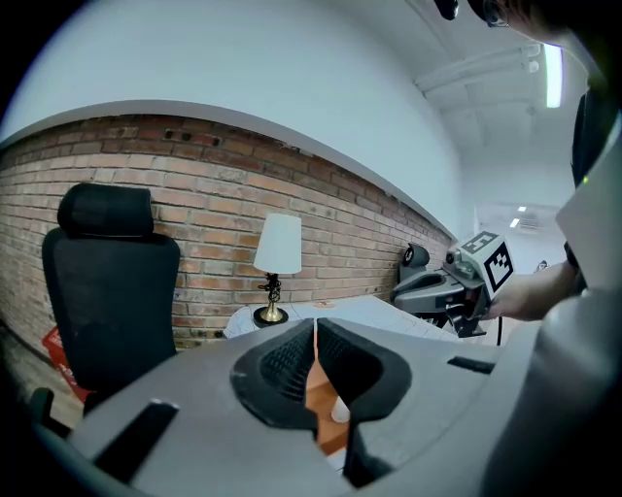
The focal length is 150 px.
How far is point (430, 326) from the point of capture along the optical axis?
1.824 feet

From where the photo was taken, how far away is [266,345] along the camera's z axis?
0.06 m

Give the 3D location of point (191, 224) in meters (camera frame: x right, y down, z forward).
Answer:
(-0.431, -0.080, 0.436)

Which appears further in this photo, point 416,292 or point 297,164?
point 297,164

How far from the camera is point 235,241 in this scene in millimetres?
521

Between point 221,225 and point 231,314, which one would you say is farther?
point 231,314

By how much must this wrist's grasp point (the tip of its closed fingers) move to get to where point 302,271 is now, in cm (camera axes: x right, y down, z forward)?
(-5.5, 6.0, 56.6)

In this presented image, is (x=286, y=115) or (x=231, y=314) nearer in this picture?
(x=286, y=115)

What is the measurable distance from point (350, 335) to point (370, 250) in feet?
2.89

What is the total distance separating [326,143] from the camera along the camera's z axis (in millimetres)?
485

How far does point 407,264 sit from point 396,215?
362 mm

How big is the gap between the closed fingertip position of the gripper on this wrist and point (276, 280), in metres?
0.41

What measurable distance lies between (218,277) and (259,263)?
0.740 ft

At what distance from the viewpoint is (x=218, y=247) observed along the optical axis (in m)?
0.49

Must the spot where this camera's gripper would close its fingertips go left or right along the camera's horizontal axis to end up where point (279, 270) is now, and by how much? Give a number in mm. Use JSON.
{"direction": "left", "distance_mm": 106}

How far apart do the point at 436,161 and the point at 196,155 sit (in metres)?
1.80

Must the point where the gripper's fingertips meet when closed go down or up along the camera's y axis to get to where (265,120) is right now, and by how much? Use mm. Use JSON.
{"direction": "up", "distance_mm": 465}

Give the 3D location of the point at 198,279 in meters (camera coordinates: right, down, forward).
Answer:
(-0.431, 0.122, 0.468)

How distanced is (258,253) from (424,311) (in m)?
0.42

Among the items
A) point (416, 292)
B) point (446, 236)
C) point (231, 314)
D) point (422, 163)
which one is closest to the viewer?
point (416, 292)

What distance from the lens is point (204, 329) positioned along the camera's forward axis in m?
0.49

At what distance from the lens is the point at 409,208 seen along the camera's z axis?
1.07 meters

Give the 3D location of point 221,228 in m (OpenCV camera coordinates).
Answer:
(-0.337, -0.068, 0.489)

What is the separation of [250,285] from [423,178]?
1322 millimetres

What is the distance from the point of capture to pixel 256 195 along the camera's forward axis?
533 millimetres

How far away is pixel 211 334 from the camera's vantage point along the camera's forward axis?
504 mm

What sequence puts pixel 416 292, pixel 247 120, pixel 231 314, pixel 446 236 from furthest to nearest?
pixel 446 236
pixel 231 314
pixel 247 120
pixel 416 292
